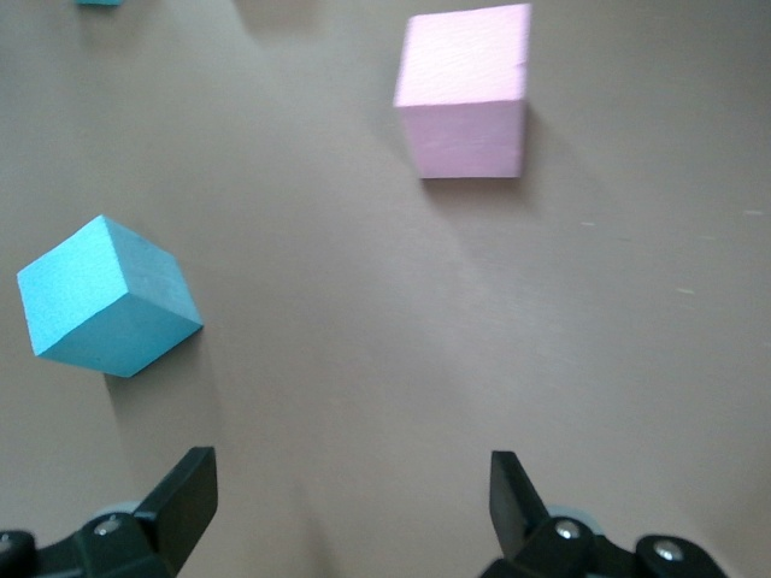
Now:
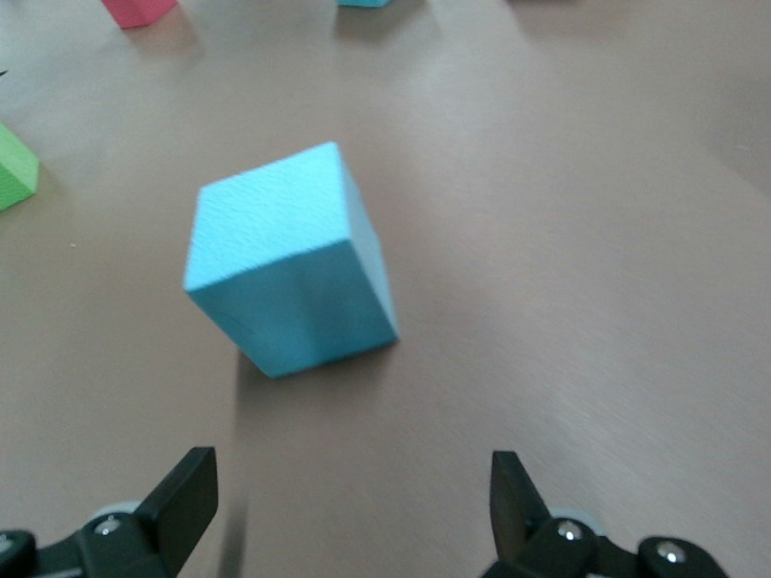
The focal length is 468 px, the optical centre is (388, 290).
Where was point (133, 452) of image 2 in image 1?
[54, 457]
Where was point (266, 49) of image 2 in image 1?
[23, 72]
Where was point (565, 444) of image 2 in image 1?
[307, 360]
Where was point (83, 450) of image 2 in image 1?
[17, 470]
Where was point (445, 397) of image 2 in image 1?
[239, 354]
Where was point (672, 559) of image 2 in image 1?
on the gripper
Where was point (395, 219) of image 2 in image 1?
[182, 233]
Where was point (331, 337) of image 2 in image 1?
[156, 342]
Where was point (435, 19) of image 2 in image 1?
[172, 17]
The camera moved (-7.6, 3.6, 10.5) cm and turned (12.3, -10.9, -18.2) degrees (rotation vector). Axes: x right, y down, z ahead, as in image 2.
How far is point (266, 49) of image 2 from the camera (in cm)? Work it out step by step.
Same point in image 1: (23, 72)
Lens distortion: small
Corrected for the turn = (23, 72) rotated by (-12.3, 10.9, 18.2) degrees = (225, 128)
Shift in y = 128 - 49 = 79 px
Pixels from centre = 128 - 290 = -162 px
Depth = (focal length * move down - pixels from centre * move ahead) / shift = (468 * 3.6 - (-162) * 10.5) / 79 = (1684.8 - (-1701)) / 79 = 3385.8 / 79 = 42.9 cm
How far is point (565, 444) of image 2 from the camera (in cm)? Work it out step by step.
Same point in image 1: (307, 360)
Lens distortion: small
Corrected for the turn = (307, 360) rotated by (-12.3, 10.9, 18.2) degrees = (359, 448)
Shift in x = 359 - 565 = -206 px
Pixels from centre = 359 - 388 = -29 px
Depth = (focal length * move right - pixels from centre * move ahead) / shift = (468 * (-7.6) - (-29) * 10.5) / (-206) = (-3556.8 - (-304.5)) / (-206) = -3252.3 / (-206) = 15.8 cm
